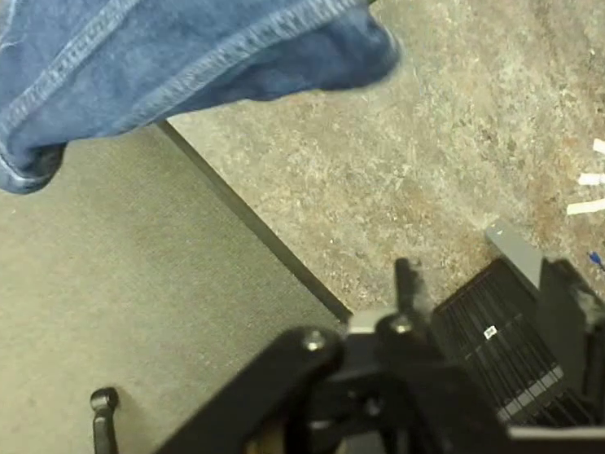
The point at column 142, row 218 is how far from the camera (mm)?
about 1338mm

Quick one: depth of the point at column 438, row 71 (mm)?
about 1261mm

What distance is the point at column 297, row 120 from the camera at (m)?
about 1.296m

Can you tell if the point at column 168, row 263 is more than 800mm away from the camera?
yes

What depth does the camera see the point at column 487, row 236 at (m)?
about 1.344m

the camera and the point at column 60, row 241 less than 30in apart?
no

